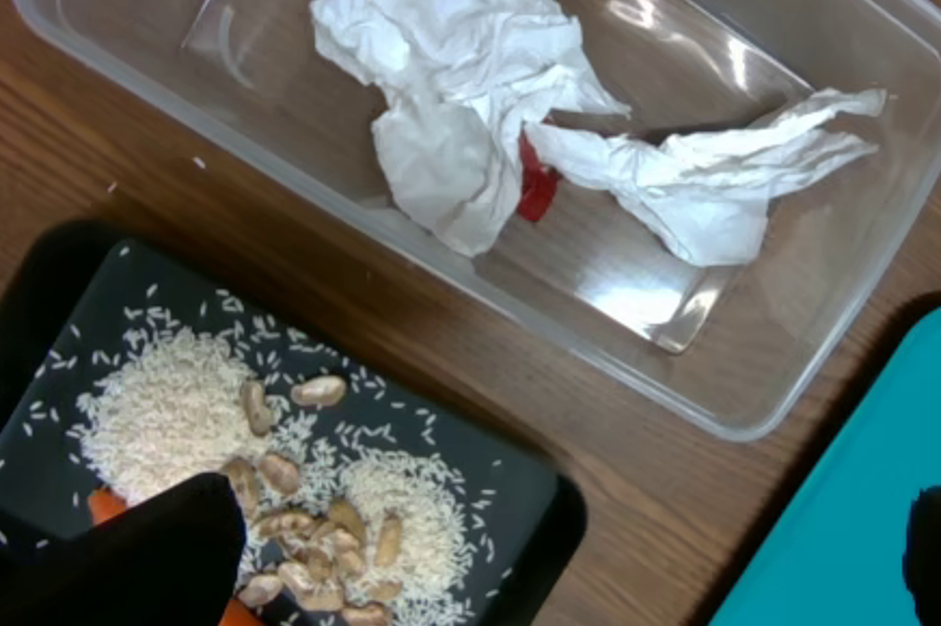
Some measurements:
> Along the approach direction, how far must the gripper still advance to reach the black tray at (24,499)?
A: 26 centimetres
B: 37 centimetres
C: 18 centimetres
C
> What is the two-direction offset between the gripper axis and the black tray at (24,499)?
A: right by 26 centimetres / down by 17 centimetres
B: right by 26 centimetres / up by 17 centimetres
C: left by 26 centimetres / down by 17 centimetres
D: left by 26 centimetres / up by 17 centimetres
C
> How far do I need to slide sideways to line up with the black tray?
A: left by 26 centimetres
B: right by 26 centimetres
A
